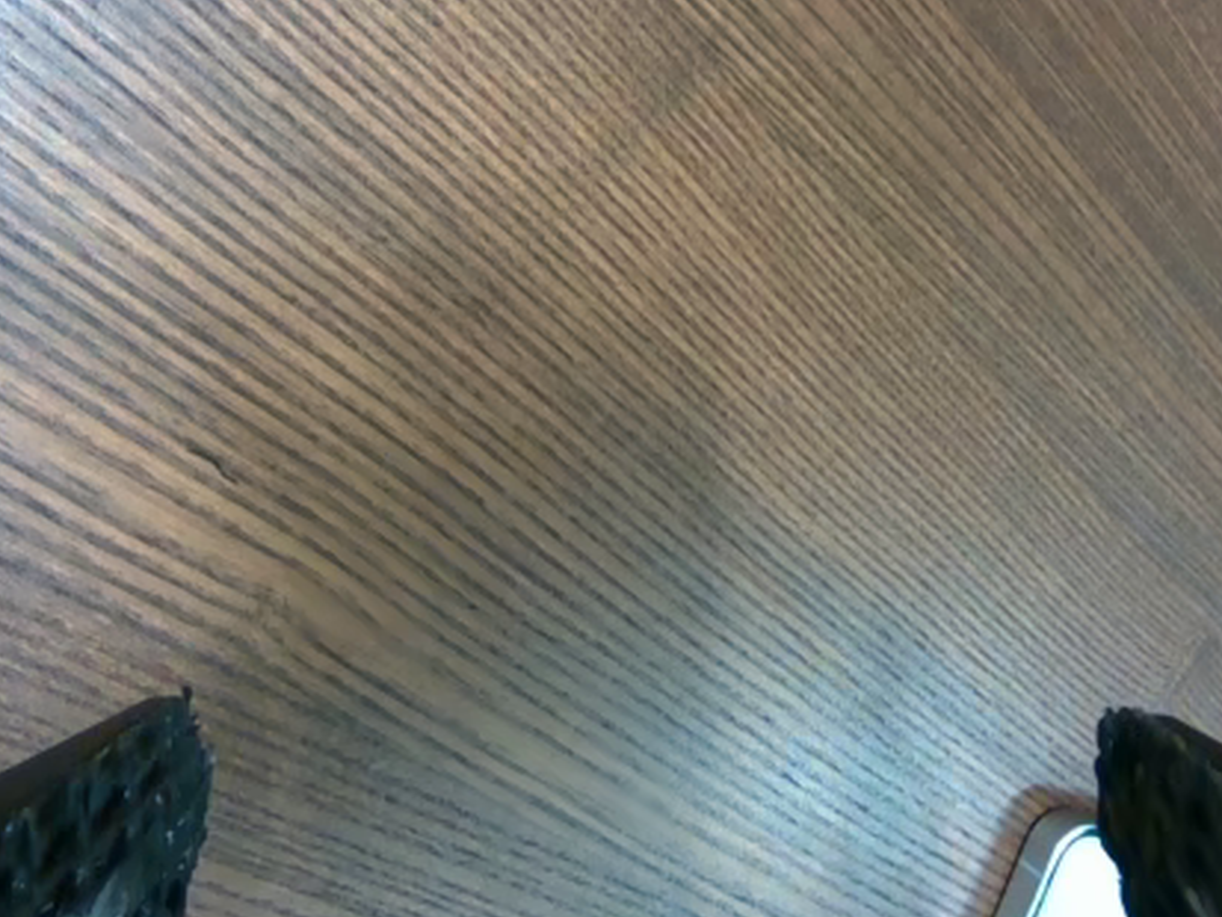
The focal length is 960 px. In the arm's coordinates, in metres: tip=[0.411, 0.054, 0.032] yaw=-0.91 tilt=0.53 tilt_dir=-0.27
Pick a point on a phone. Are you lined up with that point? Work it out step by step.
Phone: pixel (1066, 900)
Spot straight below the gripper: (526, 615)
Offset right in the image ≈ 0.109 m
Offset up in the image ≈ -0.073 m
Image right, in the arm's axes = (cos(yaw), sin(yaw)) = (cos(-0.91), sin(-0.91)) = (0.614, -0.790)
Image up, in the arm's axes = (-sin(yaw), cos(yaw)) = (0.790, 0.614)
Move = offset right · image right + offset up · image up = 0.109 · (0.614, -0.790) + (-0.073) · (0.790, 0.614) = (0.009, -0.131) m
Target = tip + move = (0.411, 0.054) + (0.009, -0.131) = (0.420, -0.077) m
Distance to move = √(0.009² + (-0.131)²) = 0.131 m
Lined up (within 0.02 m)? 0.131 ≥ 0.02, so no
